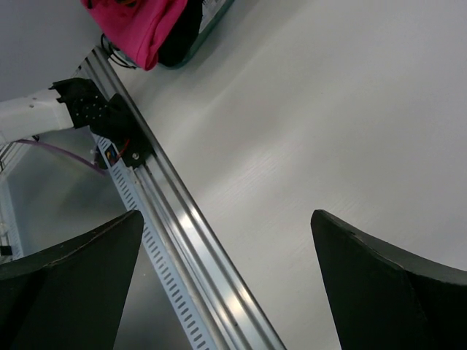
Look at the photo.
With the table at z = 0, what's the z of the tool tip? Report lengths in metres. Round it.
I'd estimate 0.27 meters.
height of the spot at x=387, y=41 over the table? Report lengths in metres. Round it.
Its height is 0.00 meters.
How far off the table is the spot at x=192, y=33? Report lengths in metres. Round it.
It's 0.09 meters up.
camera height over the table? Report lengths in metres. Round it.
The camera is at 0.40 meters.
